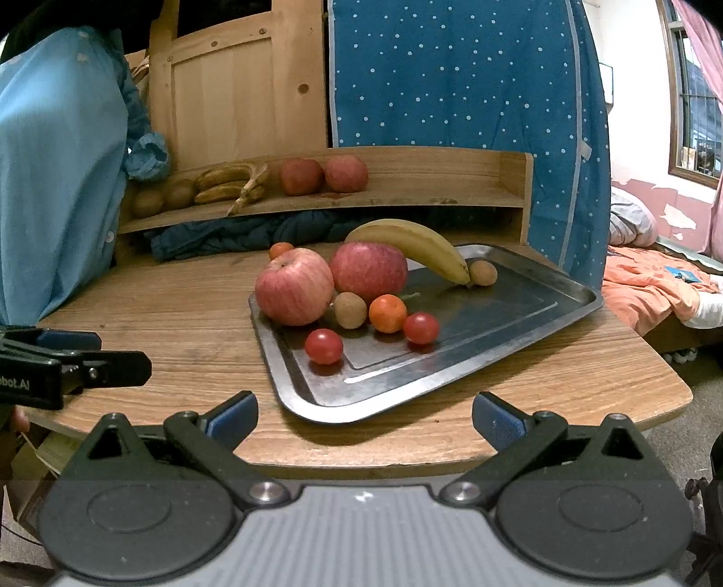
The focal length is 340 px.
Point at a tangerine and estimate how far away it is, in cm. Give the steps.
Location: (387, 310)
Opposite edges: (387, 294), (387, 333)
Size in pixels = 333 - 294 = 39 px
True size ≈ 3.0 cm
Depth = focal length * true size / size in pixels = 340 * 3.0 / 39 = 26.2 cm
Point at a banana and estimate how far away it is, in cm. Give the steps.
Location: (423, 245)
Opposite edges: (362, 225), (467, 264)
Size in pixels = sqrt((467 - 362)^2 + (264 - 225)^2) = 112 px
True size ≈ 10.9 cm
Depth = focal length * true size / size in pixels = 340 * 10.9 / 112 = 33.1 cm
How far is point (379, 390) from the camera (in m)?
0.202
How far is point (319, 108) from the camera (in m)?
0.474
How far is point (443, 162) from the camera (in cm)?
50.6
